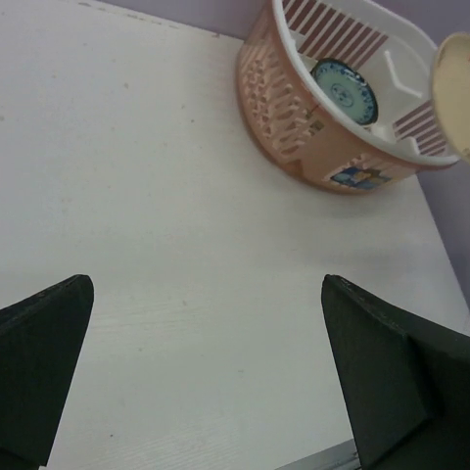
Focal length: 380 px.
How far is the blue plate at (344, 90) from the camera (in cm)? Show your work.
Actual span ~ 14.9 cm
Edge pixels: (319, 60), (376, 118)
Span in the image = sqrt((376 - 319)**2 + (118 - 60)**2) = 81 px
Distance = focal length * actual span / span in the image = 380 * 14.9 / 81 = 69.9 cm
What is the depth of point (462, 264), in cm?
78.2
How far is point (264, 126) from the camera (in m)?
0.565
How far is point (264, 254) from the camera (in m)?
0.542
